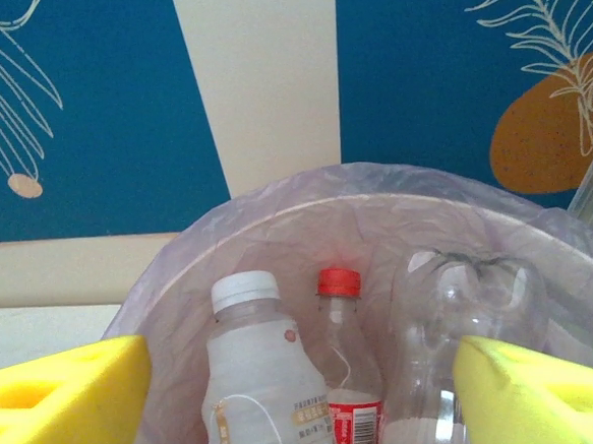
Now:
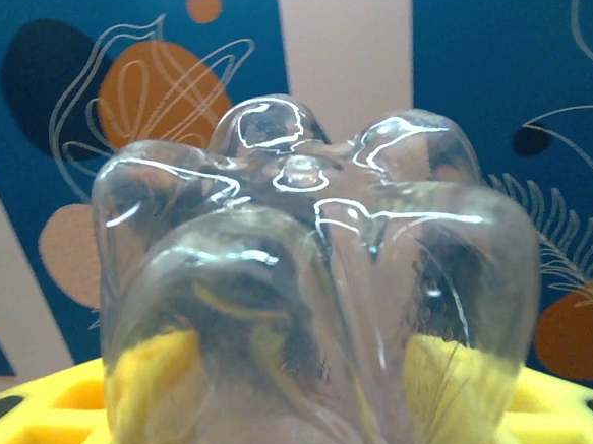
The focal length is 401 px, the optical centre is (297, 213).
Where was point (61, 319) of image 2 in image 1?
out of view
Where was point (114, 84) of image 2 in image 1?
out of view
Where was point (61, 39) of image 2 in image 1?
out of view
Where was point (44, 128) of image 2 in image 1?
out of view
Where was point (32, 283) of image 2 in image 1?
out of view
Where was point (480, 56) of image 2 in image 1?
out of view
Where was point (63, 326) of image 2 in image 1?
out of view
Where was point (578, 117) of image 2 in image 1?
out of view
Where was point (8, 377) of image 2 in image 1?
out of view
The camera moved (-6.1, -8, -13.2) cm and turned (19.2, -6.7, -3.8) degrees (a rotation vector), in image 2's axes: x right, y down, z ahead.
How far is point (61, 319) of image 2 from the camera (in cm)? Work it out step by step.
Match in image 1: out of view, so can't triangulate
Depth by eye ≈ 61.2 cm
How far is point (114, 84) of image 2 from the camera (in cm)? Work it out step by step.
Match in image 1: out of view, so can't triangulate
Depth by eye ≈ 44.7 cm
